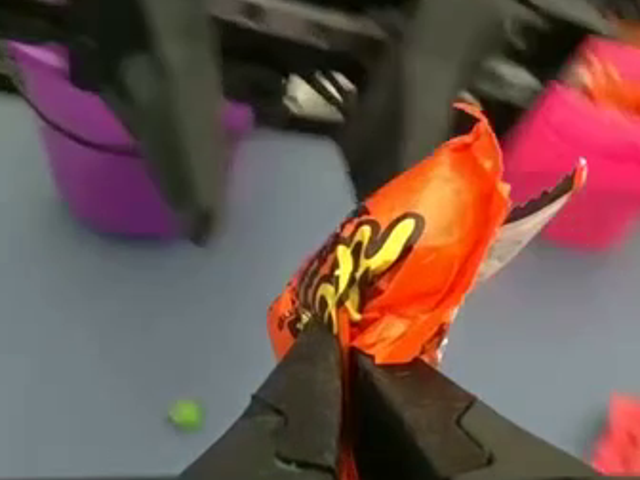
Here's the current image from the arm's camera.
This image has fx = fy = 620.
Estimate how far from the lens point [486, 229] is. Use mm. Approximately 96 millimeters.
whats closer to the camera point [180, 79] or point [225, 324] I'd say point [180, 79].
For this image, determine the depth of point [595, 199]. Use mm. Somewhere near 452 millimeters.
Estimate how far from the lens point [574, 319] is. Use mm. Somewhere near 428 millimeters.
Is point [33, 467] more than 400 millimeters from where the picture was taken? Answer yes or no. no
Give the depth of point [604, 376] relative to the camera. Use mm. About 391 millimeters.
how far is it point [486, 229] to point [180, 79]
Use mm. About 68 millimeters apart.
